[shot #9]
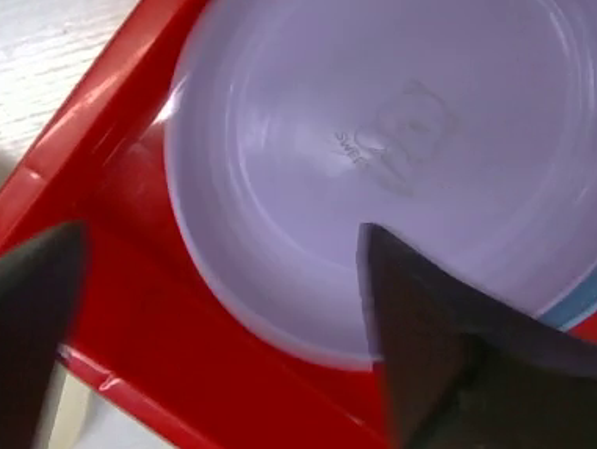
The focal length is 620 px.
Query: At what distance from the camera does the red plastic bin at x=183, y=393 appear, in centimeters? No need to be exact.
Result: Roughly 25 centimetres.
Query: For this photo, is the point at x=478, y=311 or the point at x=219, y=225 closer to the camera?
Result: The point at x=478, y=311.
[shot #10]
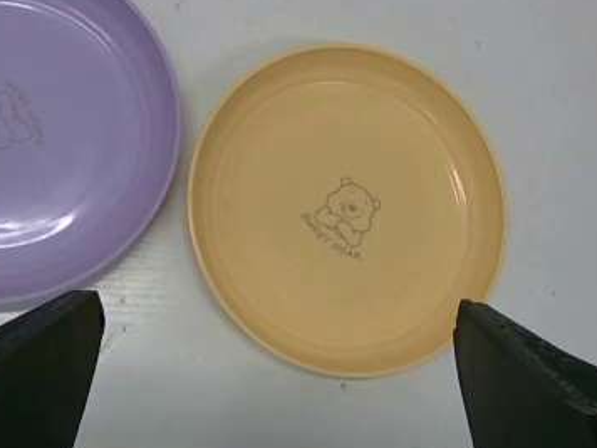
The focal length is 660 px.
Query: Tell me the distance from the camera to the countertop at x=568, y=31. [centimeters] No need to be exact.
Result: Its depth is about 48 centimetres.
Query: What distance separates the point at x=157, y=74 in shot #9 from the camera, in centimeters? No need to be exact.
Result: 22 centimetres, roughly.
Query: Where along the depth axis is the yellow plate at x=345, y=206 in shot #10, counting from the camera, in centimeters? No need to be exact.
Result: Its depth is about 41 centimetres.
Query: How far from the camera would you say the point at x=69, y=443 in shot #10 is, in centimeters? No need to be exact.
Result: 13 centimetres, roughly.
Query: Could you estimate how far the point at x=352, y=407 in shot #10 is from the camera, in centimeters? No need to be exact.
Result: Approximately 39 centimetres.
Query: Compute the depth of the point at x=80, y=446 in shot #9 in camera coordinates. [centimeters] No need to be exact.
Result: 35 centimetres or so.
